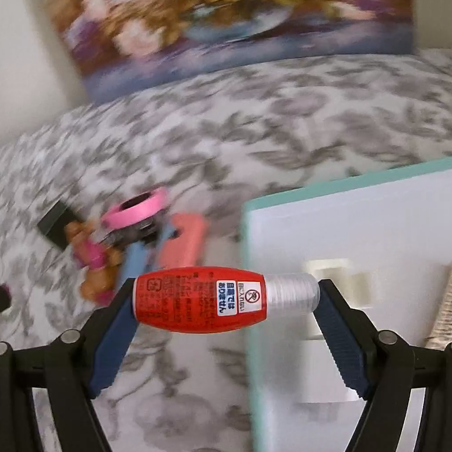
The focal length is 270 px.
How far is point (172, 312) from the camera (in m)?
0.092
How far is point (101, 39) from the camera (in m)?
0.363
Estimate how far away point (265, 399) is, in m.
0.151
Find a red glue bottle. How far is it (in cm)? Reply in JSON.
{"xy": [195, 298], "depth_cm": 9.4}
